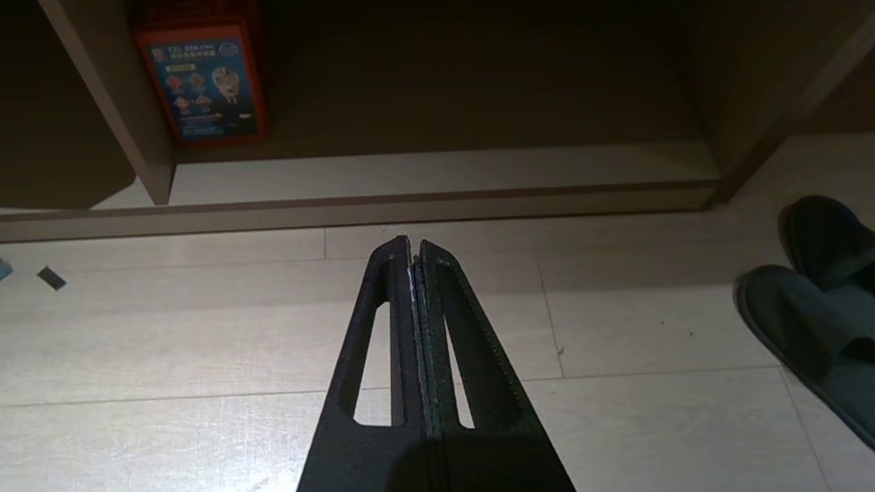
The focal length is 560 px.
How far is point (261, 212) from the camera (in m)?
0.81
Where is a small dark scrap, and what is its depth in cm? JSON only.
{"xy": [49, 277], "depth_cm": 82.0}
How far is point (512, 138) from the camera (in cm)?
82.9
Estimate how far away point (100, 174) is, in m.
0.81
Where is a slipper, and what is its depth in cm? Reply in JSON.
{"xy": [818, 341], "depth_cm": 70.0}
